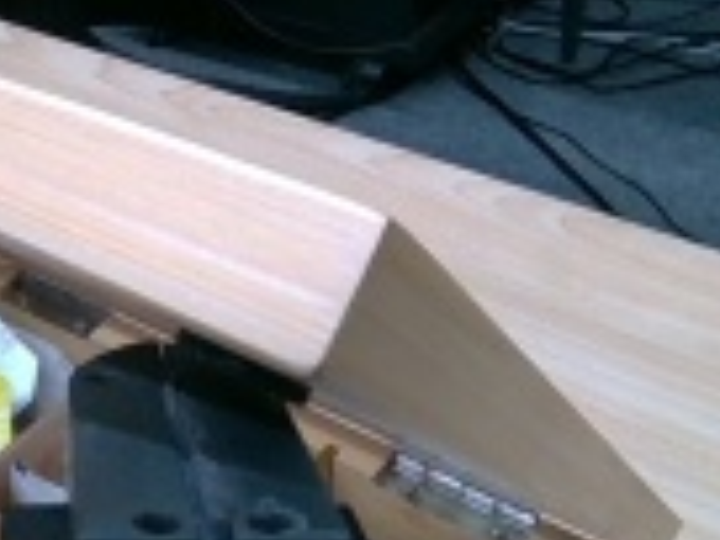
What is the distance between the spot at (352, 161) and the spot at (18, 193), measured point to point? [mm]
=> About 470mm
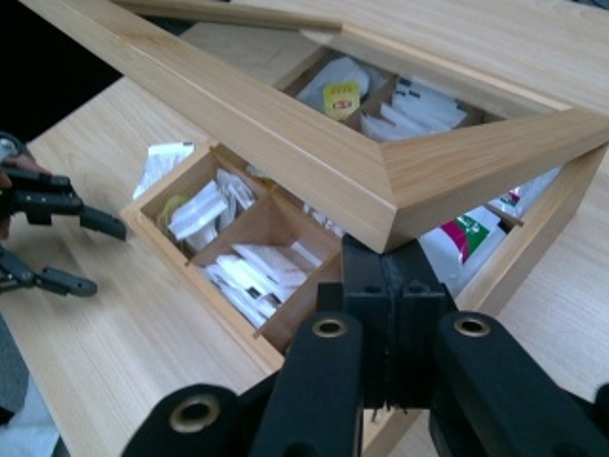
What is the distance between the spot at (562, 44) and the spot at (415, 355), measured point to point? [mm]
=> About 427mm
